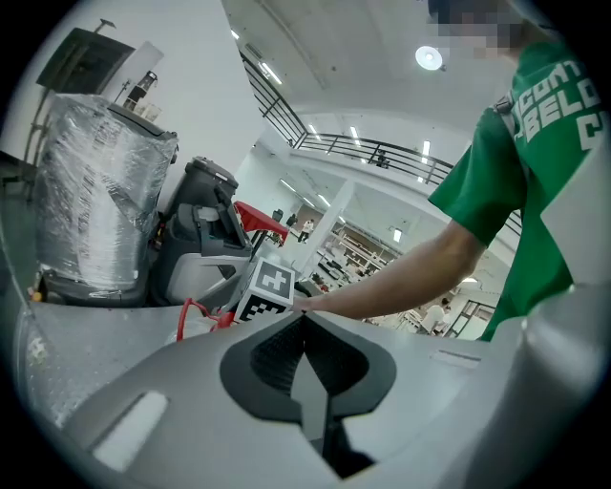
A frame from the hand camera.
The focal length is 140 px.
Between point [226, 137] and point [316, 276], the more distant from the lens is point [316, 276].
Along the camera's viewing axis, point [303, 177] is 18 feet out.
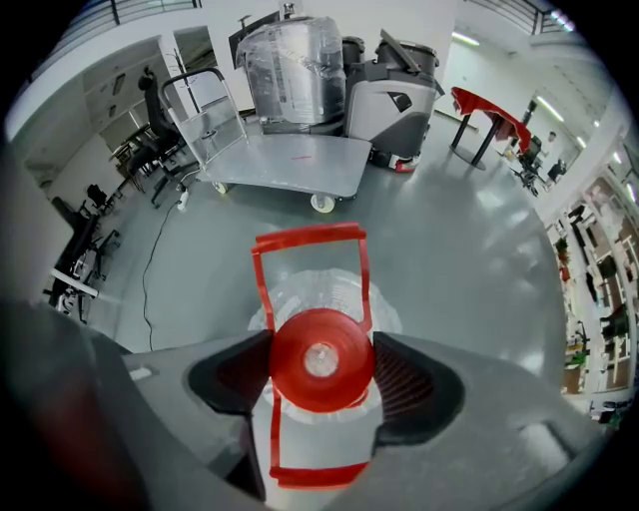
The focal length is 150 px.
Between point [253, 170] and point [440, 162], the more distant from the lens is point [440, 162].
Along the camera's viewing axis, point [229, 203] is 3 feet out.
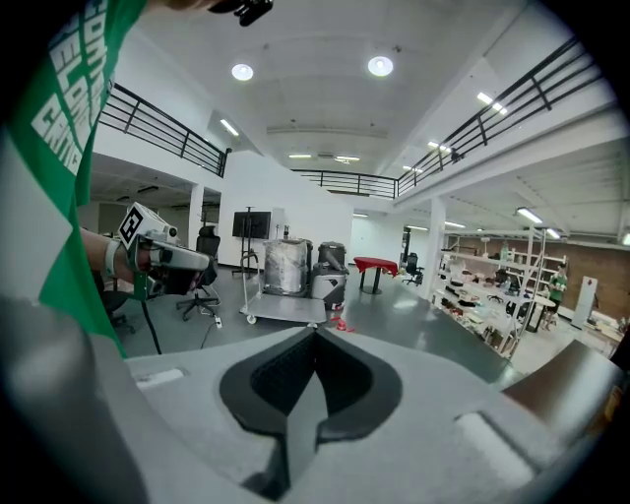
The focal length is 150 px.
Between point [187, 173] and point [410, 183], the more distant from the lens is point [410, 183].
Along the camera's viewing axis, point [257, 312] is 6 feet out.
